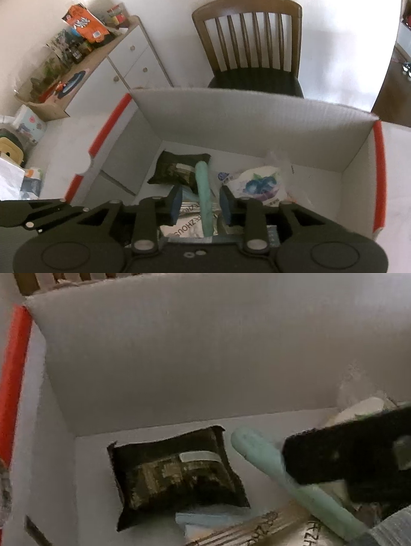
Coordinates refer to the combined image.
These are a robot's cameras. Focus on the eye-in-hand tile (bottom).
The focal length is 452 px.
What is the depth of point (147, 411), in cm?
27.0
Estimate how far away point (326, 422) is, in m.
0.276
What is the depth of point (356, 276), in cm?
19.9
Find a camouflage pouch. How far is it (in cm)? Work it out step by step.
Position in the image: (175, 477)
Edges: (116, 487), (230, 465)
Apparent size = sqrt((230 - 116)^2 + (487 - 465)^2) = 116 px
Actual size ≈ 6.1 cm
Depth = focal length * actual size / apparent size = 452 * 6.1 / 116 = 23.8 cm
